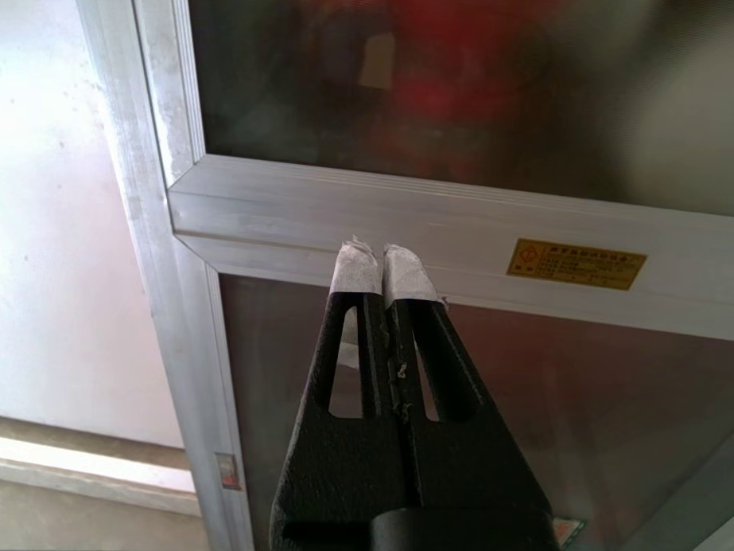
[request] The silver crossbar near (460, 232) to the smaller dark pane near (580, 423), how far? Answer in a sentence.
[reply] Taking depth into account, the silver crossbar near (460, 232) and the smaller dark pane near (580, 423) are 250 mm apart.
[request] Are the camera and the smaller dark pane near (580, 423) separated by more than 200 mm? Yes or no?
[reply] Yes
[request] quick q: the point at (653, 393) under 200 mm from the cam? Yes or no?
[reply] No
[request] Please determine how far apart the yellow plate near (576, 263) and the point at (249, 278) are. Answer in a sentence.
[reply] A straight line from the yellow plate near (576, 263) to the point at (249, 278) would be 251 mm long.
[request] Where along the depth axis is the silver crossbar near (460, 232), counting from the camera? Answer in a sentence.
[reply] The camera sees the silver crossbar near (460, 232) at a depth of 374 mm.
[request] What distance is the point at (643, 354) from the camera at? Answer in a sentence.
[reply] The point at (643, 354) lies at roughly 431 mm from the camera.
